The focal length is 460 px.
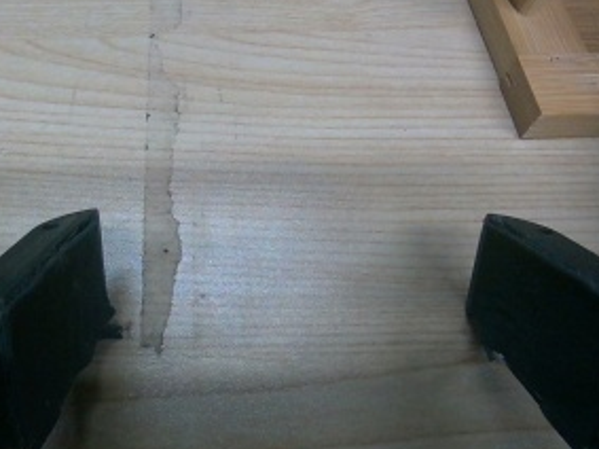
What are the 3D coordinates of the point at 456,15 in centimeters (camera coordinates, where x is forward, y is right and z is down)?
(15.0, 4.9, -6.5)

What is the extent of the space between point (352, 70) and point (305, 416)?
9.4cm

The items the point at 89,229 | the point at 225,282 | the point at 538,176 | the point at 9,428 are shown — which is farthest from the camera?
the point at 538,176

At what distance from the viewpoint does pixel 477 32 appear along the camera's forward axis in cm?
14.8

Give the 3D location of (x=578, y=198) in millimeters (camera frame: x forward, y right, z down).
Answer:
(123, 69, -7)

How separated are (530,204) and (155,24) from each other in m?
0.117

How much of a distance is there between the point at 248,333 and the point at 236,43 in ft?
0.286

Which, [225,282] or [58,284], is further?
[225,282]

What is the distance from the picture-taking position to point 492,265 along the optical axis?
0.087m

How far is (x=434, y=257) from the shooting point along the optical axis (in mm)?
111

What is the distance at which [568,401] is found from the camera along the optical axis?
7.3 cm

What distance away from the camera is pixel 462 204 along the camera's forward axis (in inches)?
4.68

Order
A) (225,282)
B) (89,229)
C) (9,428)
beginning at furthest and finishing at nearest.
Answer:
1. (225,282)
2. (89,229)
3. (9,428)

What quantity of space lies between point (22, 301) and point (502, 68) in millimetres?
135

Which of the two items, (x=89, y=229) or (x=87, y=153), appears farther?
(x=87, y=153)

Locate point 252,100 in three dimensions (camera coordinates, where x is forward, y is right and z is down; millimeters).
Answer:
(127, -13, -34)

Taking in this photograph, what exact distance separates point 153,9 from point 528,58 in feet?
0.361

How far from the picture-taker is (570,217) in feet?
0.396

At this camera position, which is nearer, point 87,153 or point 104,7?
point 87,153

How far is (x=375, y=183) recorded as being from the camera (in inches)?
4.69

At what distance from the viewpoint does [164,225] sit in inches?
4.23

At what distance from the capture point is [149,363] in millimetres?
93

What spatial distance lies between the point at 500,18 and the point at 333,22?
0.047 m
